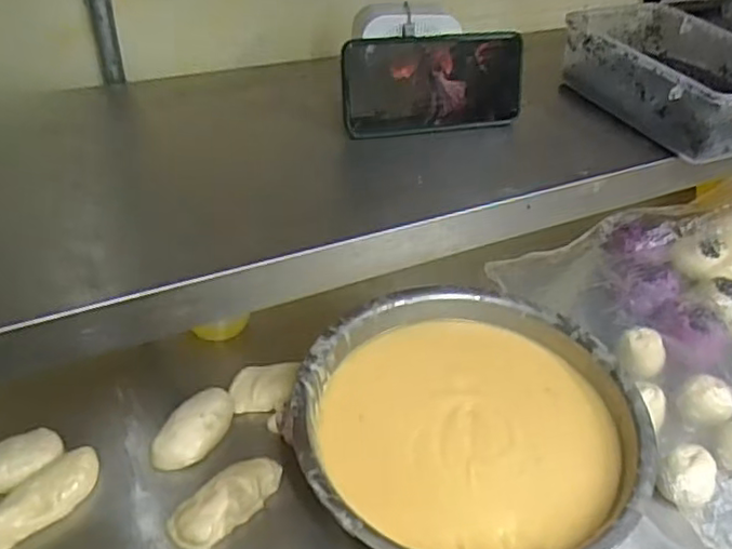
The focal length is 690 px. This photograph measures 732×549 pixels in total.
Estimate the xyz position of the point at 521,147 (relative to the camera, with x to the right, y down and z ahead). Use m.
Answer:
(0.141, -0.115, 0.612)

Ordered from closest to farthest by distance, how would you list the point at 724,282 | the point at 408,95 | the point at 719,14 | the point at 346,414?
the point at 408,95
the point at 346,414
the point at 719,14
the point at 724,282

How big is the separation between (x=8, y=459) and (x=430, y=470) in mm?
379

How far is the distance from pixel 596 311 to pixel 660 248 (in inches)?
7.74

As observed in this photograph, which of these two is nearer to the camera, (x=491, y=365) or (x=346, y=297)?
(x=491, y=365)

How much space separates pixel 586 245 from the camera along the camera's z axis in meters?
0.945

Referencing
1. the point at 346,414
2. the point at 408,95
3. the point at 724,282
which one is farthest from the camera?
the point at 724,282

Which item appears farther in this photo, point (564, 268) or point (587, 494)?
point (564, 268)

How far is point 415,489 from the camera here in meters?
0.589

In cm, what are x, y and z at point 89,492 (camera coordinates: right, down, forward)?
(-24.6, 19.5, 63.0)

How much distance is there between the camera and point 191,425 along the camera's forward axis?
67.2cm

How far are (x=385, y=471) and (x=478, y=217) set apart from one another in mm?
238

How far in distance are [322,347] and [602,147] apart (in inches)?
12.68

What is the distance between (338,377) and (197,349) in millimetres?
212

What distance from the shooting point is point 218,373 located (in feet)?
2.672

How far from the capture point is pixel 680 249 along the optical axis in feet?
3.035

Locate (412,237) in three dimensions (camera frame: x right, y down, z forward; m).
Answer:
(0.035, -0.028, 0.508)

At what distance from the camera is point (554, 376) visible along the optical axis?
68.8 cm

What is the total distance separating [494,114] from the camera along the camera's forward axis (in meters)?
0.611

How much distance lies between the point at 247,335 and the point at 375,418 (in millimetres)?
249

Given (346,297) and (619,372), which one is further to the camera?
(346,297)

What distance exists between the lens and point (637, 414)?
62.5cm

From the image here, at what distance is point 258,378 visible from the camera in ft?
2.381
